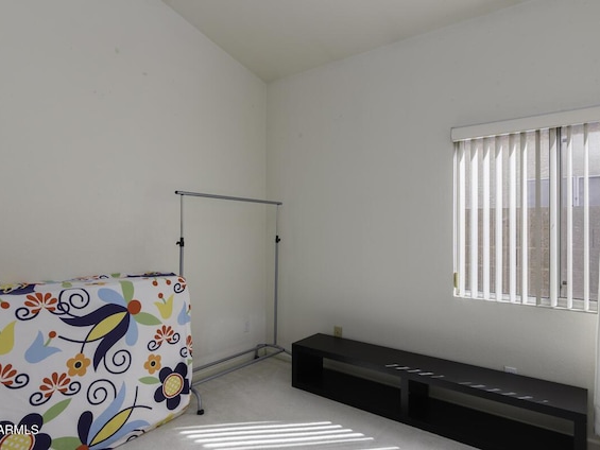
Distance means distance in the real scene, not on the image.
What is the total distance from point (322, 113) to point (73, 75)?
1.83 meters

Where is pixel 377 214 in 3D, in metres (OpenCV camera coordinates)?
(0.61, -0.08, 2.83)

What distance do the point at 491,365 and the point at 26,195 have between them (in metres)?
2.98

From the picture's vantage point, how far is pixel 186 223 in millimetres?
2850

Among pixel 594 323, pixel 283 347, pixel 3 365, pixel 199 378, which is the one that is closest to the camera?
pixel 3 365

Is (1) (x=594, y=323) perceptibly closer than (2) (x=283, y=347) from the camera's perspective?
Yes

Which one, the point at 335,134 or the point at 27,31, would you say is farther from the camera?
the point at 335,134

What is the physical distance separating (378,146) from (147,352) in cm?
214

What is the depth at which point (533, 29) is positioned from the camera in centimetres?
220

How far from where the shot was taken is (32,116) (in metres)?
2.07

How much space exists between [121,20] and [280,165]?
164 centimetres

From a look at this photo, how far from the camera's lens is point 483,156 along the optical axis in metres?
2.41

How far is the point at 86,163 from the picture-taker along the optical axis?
2297 millimetres

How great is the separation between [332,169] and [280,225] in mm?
761

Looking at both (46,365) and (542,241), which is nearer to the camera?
(46,365)

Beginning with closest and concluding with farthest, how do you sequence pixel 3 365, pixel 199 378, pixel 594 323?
pixel 3 365 → pixel 594 323 → pixel 199 378

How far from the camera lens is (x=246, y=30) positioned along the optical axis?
2.86 m

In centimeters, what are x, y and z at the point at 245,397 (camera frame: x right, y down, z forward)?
(-38, 123, 259)

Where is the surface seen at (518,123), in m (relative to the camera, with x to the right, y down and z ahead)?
(1.34, -0.62, 2.21)

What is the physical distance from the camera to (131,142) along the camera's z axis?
8.27 feet

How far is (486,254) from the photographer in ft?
7.84

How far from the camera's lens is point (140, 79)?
2.58 m

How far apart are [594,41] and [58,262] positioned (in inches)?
131
